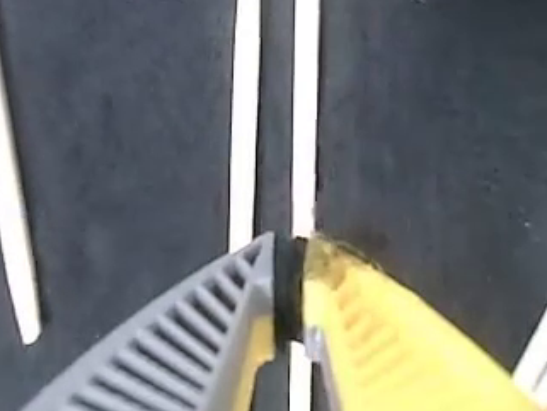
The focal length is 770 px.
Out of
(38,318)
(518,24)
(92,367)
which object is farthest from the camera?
(38,318)

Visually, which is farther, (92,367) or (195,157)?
(195,157)

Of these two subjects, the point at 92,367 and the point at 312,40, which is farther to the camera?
the point at 312,40

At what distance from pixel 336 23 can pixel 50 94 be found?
0.07m

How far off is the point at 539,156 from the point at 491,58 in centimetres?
2.7

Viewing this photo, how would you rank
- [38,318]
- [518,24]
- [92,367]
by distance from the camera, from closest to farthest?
[92,367] → [518,24] → [38,318]

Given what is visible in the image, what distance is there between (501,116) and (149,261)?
3.84 inches

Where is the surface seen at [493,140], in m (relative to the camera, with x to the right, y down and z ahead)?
(0.053, -0.015, 0.183)

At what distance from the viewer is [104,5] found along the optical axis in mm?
182

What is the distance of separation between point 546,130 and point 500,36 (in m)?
0.03

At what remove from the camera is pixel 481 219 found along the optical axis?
0.627 feet

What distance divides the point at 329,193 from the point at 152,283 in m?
0.05

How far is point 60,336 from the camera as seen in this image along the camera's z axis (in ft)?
0.72

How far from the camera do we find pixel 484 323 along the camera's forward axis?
0.20 metres

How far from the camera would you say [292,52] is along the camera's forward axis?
181 millimetres

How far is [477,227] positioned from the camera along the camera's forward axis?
0.19 meters

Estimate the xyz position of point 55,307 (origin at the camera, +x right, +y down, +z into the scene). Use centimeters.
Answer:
(-5.8, 2.7, 21.6)

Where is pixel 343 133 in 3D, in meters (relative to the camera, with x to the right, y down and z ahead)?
(0.017, -0.017, 0.187)

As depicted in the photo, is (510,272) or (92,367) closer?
(92,367)

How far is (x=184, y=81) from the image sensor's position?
0.19 meters

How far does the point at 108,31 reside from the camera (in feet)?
0.60

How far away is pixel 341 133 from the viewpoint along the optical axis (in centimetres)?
18.7

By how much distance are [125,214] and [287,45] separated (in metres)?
0.06
